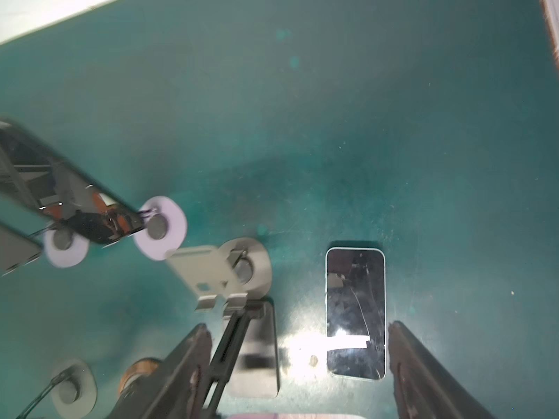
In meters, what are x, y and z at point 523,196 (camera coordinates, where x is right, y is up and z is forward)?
(0.279, 0.014, 0.257)

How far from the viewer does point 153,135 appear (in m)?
0.363

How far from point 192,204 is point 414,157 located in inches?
11.94

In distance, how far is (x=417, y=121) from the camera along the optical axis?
0.931 ft

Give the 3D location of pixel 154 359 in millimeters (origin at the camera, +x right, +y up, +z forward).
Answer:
(-181, -203, 349)

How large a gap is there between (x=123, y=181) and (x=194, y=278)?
0.222 m

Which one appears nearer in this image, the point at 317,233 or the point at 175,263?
the point at 175,263

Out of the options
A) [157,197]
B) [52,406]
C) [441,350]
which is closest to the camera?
[441,350]

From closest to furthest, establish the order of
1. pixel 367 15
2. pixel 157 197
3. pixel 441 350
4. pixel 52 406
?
pixel 441 350, pixel 367 15, pixel 157 197, pixel 52 406

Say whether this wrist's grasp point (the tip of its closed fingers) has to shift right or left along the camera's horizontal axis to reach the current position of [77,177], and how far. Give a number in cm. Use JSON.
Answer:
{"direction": "left", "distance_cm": 19.5}

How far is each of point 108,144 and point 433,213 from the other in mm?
478

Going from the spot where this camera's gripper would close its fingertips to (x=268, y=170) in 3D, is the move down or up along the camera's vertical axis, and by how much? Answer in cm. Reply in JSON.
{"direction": "up", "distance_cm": 10.0}

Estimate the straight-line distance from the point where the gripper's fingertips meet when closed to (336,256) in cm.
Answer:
21.2

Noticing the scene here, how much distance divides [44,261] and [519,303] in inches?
26.42

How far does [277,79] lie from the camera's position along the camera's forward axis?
324 millimetres

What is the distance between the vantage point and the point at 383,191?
290mm

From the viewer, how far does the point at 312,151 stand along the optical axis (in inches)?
12.22

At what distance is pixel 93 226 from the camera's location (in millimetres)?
271

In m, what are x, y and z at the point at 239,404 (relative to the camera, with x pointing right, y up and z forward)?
(-0.053, -0.245, 0.320)

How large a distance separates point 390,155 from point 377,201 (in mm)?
56

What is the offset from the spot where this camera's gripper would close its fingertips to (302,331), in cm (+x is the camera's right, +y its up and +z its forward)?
(2.7, -9.8, 21.0)

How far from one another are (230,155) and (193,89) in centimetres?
11.1

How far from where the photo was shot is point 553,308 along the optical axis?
24.7cm

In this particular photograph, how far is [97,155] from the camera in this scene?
15.11 inches

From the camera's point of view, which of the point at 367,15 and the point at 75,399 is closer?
the point at 367,15

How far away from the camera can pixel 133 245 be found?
364 millimetres
